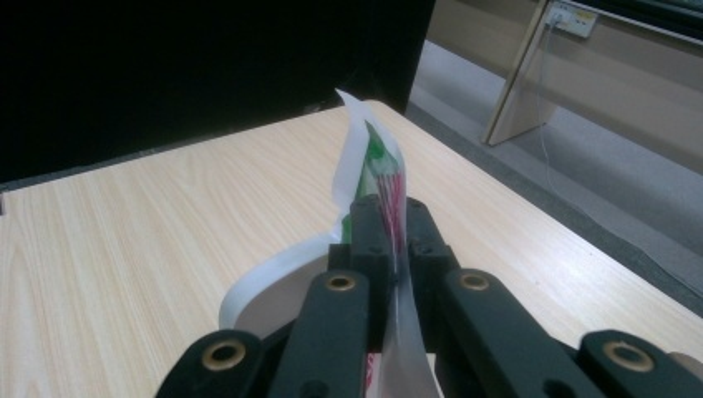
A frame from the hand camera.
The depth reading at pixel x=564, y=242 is 432 millimeters.
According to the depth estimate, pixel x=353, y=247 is 85 millimeters from the camera.
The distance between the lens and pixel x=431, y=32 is 1834 millimeters.
